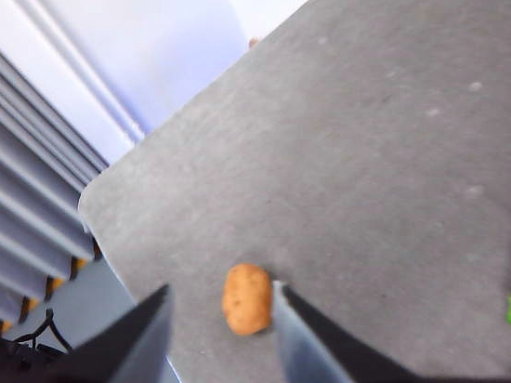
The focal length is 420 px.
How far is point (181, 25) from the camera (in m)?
1.290
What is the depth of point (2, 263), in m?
1.810
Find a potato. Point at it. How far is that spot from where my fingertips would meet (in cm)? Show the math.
Where the fingertips would meet: at (228, 293), depth ≈ 13.4 cm
Potato: at (248, 298), depth ≈ 50.2 cm
Forward = object depth − fingertip depth = 50.2 − 13.4 = 36.8 cm
Right of the fingertips ≈ 2.4 cm
Down from the fingertips ≈ 7.8 cm
Straight-line distance = √(forward² + right² + down²) = √(36.8² + 2.4² + 7.8²) = 37.7 cm
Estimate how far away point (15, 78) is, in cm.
133.4
